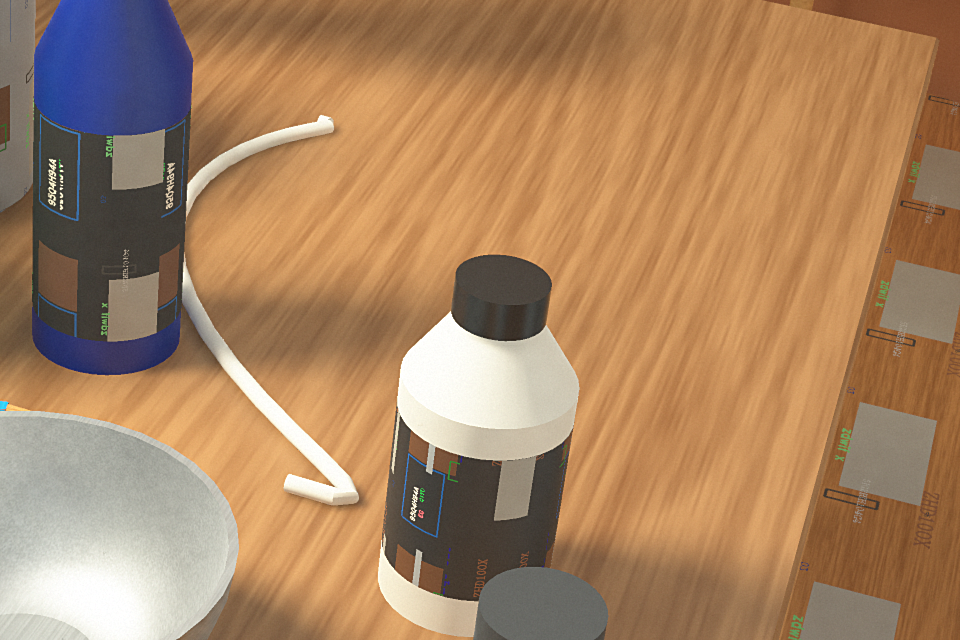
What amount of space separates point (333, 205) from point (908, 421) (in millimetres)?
1376

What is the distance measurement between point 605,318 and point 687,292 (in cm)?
4.5

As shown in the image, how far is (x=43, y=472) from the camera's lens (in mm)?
717

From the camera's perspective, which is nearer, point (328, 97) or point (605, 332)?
point (605, 332)

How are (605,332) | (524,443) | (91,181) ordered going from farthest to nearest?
(605,332)
(91,181)
(524,443)

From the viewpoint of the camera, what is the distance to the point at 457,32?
1.124 metres

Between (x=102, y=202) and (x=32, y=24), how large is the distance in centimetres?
13.6

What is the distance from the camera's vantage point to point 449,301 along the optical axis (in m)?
0.903

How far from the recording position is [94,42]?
0.767m

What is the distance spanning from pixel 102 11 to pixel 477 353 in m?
0.191

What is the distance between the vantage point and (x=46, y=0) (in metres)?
1.102

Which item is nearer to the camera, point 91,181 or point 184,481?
point 184,481

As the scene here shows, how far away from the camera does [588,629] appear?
0.509 metres

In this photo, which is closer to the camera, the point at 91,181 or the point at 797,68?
the point at 91,181

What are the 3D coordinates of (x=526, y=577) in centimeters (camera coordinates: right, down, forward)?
(1.1, 6.0, 52.2)

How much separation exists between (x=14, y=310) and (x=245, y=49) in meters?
0.262

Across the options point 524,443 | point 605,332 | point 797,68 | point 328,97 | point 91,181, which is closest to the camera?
point 524,443

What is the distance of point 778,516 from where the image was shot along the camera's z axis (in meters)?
0.802

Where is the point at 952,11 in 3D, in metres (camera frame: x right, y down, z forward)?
(0.601, -0.392, 2.845)

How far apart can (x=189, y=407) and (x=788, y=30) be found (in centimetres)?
48.1

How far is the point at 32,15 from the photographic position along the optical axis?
35.12 inches

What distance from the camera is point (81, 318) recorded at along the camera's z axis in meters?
0.818

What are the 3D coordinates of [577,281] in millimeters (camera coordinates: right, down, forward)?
(40, -16, 928)
